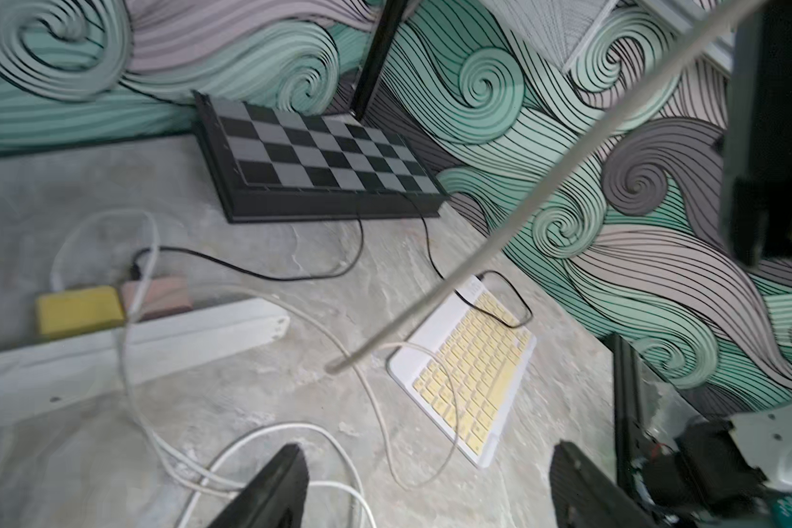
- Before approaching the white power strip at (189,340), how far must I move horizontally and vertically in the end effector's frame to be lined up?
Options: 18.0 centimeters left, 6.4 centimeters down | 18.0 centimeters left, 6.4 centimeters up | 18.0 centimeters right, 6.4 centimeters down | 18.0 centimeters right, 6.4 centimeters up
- 18.0 centimeters left, 6.4 centimeters down
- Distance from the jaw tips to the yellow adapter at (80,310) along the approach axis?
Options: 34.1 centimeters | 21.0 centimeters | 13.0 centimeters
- 13.0 centimeters
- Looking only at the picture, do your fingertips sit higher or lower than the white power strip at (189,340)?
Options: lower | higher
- lower
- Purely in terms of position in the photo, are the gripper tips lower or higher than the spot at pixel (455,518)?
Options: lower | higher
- higher
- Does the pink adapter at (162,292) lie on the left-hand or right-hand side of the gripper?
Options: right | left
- left
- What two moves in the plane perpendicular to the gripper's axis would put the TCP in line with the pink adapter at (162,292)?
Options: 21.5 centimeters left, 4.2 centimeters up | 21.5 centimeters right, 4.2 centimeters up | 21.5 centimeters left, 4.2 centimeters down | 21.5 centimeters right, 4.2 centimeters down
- 21.5 centimeters left, 4.2 centimeters down
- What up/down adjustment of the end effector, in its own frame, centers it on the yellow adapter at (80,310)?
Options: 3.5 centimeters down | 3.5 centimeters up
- 3.5 centimeters down
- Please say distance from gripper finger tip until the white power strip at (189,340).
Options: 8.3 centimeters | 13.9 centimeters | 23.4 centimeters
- 23.4 centimeters
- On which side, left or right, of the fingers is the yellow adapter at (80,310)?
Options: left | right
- left
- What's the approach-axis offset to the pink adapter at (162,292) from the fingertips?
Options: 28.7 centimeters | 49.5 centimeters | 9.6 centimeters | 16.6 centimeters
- 16.6 centimeters
